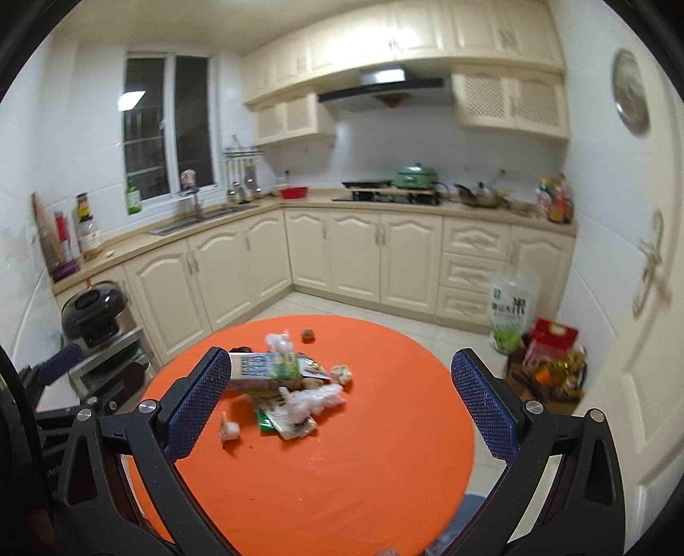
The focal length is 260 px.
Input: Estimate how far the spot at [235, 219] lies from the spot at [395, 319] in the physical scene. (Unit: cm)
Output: 128.9 cm
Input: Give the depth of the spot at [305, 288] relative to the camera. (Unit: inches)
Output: 86.2 in
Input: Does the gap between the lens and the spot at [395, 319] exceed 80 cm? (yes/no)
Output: Yes
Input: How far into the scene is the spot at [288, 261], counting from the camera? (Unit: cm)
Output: 215.2 cm
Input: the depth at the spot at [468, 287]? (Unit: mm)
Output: 1491 mm
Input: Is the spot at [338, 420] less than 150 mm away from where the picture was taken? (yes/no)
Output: No
